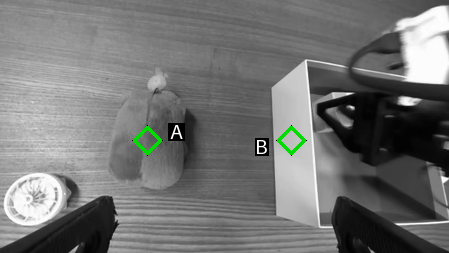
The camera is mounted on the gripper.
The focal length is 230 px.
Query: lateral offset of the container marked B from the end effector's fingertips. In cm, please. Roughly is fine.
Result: 8 centimetres right to line up with the container marked B.
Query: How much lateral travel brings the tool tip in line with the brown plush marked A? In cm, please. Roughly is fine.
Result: Something like 7 centimetres left.
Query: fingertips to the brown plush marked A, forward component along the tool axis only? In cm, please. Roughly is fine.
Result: 11 centimetres more.
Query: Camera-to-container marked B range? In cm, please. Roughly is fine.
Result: 28 centimetres or so.
